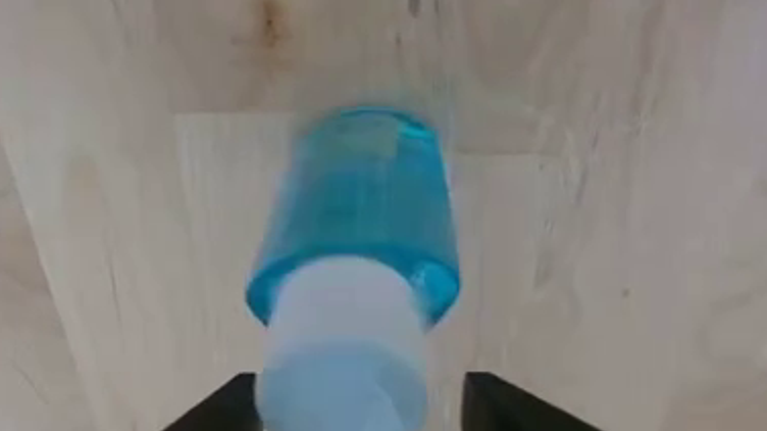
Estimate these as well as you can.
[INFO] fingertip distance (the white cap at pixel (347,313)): 2.5 cm
